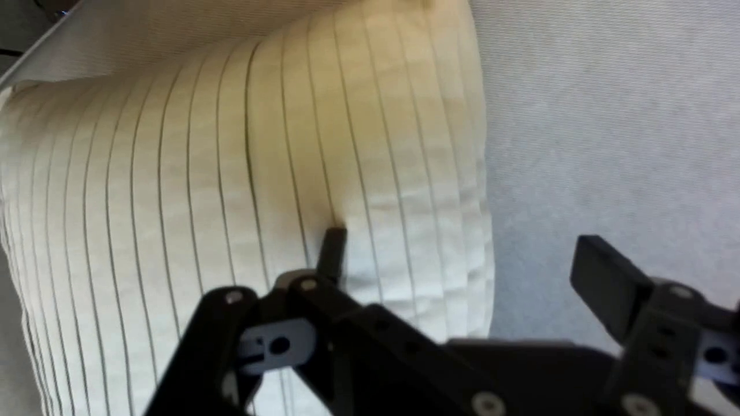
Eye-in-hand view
What is the distance between the camera and the seat at x=578, y=144 in cm?
Seen from the camera, the seat at x=578, y=144 lies at a depth of 26.0 centimeters.
Which is the more distant of the point at x=117, y=224 and the point at x=74, y=60?
Comparing the point at x=117, y=224 with the point at x=74, y=60, the object at greater depth is the point at x=74, y=60.
Along the viewing direction, how far away is the point at x=406, y=241 in cm?
Looking through the camera, the point at x=406, y=241 is about 17.4 centimeters away.
what depth is the point at x=685, y=190 at
In cm, please.
The scene depth at the point at x=685, y=190 is 24.9 centimeters.
What's the z-distance of the point at x=413, y=289 from the camera in cm?
The point at x=413, y=289 lies at roughly 17.6 centimeters from the camera.
